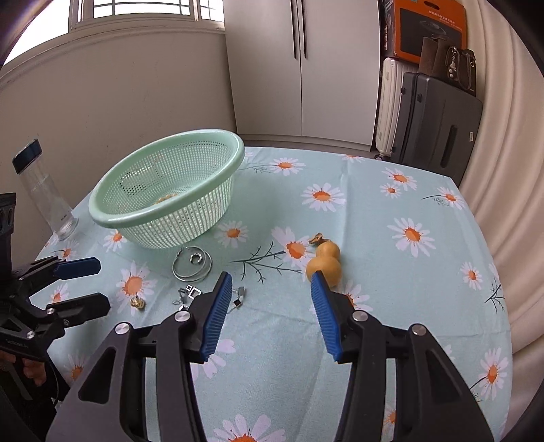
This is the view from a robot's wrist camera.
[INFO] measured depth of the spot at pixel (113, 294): 182mm.
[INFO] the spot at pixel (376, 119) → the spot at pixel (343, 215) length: 1283mm.
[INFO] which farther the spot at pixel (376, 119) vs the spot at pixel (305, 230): The spot at pixel (376, 119).
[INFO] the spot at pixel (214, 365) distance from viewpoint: 136mm.
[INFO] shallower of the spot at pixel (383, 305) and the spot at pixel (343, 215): The spot at pixel (383, 305).
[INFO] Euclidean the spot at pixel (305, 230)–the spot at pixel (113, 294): 239mm.
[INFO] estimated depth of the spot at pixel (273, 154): 376mm.
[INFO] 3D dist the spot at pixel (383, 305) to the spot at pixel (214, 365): 155mm.
